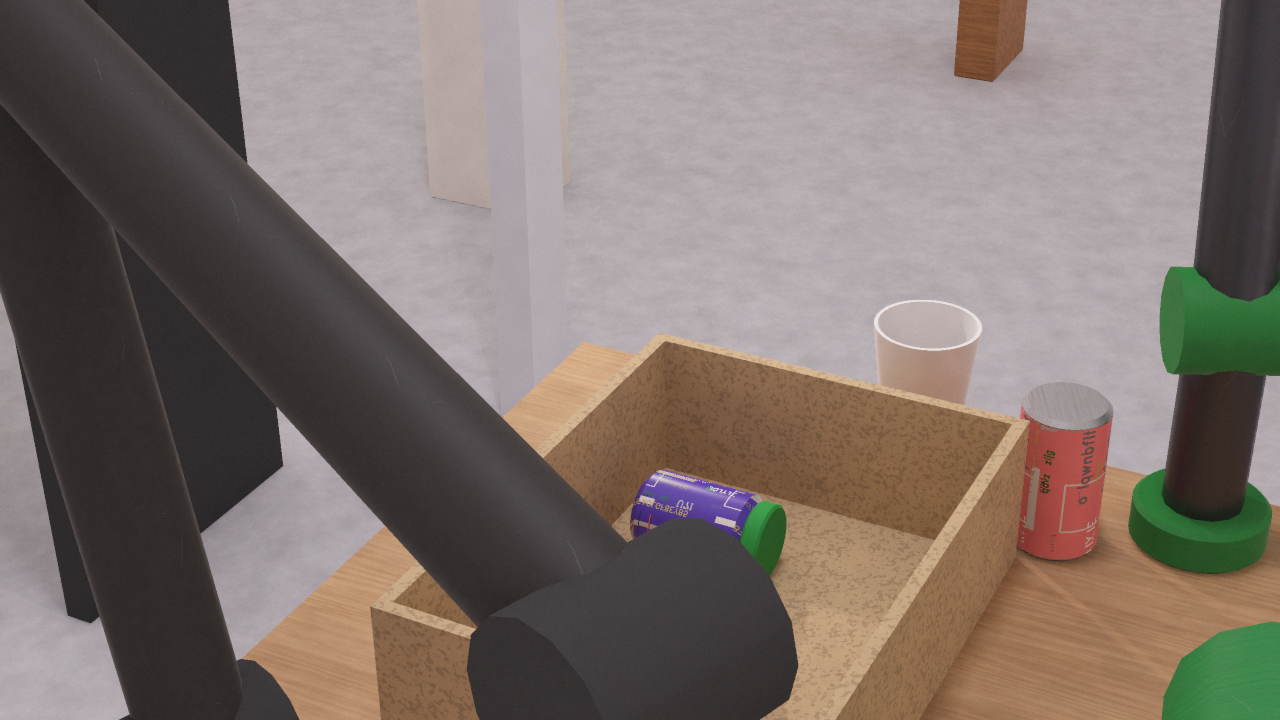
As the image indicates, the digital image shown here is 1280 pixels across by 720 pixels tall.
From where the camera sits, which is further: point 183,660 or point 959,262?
point 959,262

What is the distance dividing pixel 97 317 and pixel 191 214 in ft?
0.643

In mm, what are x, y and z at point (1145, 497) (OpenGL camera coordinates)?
(382, -104, -1446)

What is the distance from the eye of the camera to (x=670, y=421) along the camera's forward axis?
59.99 inches

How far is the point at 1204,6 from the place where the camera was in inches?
204.44

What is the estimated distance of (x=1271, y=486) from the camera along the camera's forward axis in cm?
312.2

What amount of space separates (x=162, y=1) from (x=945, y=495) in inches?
64.64

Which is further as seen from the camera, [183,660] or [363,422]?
[183,660]

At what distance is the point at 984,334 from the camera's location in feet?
11.753

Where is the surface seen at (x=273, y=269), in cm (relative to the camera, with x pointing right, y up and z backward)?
(-14.9, 3.7, -77.7)

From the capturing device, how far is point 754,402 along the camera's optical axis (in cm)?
147.6

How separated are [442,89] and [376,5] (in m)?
1.363

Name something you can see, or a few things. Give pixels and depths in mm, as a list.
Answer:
- can (1063, 470): 1390 mm

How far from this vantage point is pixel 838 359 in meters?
3.504

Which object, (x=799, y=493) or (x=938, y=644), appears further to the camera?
(x=799, y=493)

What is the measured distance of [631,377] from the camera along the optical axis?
1.448 metres

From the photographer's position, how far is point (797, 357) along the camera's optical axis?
3.511 metres

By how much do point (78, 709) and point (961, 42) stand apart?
9.422 feet
